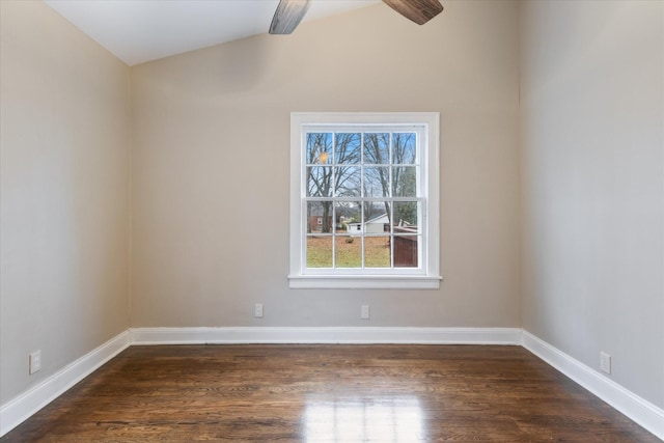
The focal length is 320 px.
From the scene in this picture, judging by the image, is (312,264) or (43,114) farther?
(312,264)

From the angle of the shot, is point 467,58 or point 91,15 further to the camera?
point 467,58

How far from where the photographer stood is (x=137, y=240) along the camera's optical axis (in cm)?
283

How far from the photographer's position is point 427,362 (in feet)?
8.14

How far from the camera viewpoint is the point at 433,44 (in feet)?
9.29

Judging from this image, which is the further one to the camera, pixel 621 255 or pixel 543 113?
pixel 543 113

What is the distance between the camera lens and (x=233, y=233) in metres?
2.85

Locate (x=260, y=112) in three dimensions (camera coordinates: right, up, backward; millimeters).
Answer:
(-628, 963, -2834)

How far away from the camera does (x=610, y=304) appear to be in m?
1.96

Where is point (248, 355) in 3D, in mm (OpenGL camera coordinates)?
(-679, -1088, -2607)

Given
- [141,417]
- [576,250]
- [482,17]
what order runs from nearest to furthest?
[141,417] → [576,250] → [482,17]

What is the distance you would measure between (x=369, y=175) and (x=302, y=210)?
699mm

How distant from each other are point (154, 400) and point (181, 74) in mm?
2550

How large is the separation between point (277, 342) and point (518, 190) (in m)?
2.52

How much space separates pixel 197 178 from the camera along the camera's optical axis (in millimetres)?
2836

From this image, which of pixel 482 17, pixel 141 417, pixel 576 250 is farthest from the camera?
pixel 482 17

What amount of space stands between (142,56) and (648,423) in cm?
425

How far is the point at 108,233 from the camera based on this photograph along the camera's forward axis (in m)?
2.56

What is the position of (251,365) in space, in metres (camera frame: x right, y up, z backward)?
(-0.61, -1.09, -2.43)

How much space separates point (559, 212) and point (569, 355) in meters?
1.03

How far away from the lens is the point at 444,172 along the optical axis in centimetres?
286

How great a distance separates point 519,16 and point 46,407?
454 centimetres

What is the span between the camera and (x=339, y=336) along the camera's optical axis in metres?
2.86
